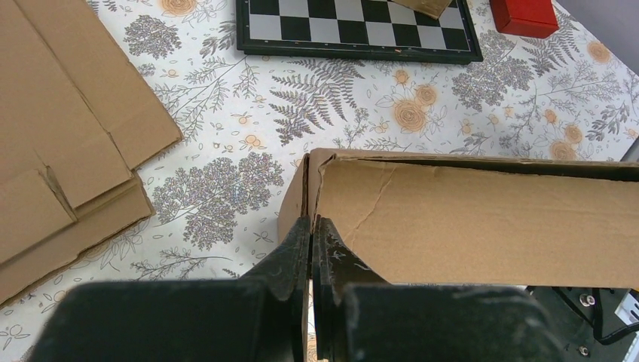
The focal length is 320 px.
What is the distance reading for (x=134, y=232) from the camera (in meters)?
0.30

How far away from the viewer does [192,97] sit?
0.35 metres

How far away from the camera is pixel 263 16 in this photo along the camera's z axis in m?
0.38

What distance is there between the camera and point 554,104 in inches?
17.84

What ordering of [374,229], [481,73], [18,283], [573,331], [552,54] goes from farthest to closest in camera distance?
[552,54], [481,73], [573,331], [18,283], [374,229]

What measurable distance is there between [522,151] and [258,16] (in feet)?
1.22

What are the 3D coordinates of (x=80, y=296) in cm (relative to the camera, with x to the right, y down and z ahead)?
(-2.4, 1.1, 3.2)

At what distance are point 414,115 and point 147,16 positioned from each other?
33.9 cm

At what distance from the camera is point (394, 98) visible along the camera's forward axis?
404 millimetres

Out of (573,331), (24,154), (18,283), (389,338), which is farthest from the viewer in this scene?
(573,331)

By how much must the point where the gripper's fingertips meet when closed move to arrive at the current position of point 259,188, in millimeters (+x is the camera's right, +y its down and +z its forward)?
(-62, -14, 188)

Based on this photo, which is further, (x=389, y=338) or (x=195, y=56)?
(x=195, y=56)

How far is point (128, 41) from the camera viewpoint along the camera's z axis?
14.15 inches

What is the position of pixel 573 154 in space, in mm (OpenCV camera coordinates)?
(341, -40, 434)

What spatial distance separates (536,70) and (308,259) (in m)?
0.52

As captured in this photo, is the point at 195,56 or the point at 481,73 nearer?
the point at 195,56

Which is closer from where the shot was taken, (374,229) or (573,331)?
(374,229)

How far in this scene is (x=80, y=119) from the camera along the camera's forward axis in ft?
1.04

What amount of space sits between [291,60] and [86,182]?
25.3 centimetres

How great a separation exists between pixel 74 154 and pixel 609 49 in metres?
0.75

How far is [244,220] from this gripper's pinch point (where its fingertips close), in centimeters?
19.1

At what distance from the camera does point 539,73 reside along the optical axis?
46.6 centimetres

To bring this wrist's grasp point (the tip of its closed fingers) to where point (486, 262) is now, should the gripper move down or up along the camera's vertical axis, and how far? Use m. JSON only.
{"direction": "down", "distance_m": 0.019}

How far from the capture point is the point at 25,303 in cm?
27.0

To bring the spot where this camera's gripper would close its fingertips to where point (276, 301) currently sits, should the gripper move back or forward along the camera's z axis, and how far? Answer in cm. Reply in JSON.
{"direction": "back", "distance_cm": 10.9}

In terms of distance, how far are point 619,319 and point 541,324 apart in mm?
476

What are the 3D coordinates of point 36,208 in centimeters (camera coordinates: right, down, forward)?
(-24.5, 2.1, 27.5)
